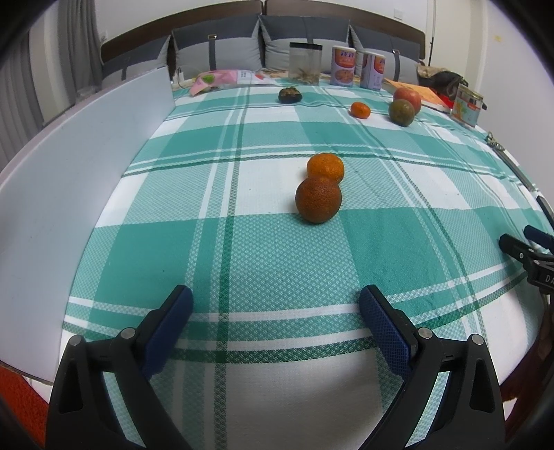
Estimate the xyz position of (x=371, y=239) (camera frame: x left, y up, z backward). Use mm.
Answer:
(-67, -7, -136)

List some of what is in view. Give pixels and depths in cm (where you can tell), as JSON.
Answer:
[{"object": "dark orange mandarin", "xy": [318, 200], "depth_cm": 13.0}, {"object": "white board", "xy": [87, 166]}, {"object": "brighter mandarin", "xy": [325, 167], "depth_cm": 15.8}, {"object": "small dark fruit", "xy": [290, 94], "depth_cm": 31.6}, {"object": "clear jar", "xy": [305, 63]}, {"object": "green-and-white checked cloth", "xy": [242, 249], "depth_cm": 13.3}]

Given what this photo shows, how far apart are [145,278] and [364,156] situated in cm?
22.9

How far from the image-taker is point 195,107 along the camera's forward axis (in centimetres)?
34.6

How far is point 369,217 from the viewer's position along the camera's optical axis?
5.85 inches

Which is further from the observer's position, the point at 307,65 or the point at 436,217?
the point at 307,65

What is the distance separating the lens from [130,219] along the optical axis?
0.153 meters

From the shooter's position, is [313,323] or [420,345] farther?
[313,323]

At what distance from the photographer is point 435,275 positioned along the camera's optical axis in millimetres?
114

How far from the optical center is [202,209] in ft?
0.519

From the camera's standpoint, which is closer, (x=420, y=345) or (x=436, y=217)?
(x=420, y=345)

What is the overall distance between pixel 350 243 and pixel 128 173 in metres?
0.244

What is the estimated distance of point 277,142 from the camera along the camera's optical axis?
0.739ft

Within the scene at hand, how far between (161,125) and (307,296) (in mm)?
352

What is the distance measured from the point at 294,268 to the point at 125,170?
233mm

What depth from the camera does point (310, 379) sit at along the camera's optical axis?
0.083 meters

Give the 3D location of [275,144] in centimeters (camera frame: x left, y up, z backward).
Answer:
(-0.1, 9.3, -22.2)

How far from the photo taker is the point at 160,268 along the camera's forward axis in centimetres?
12.4
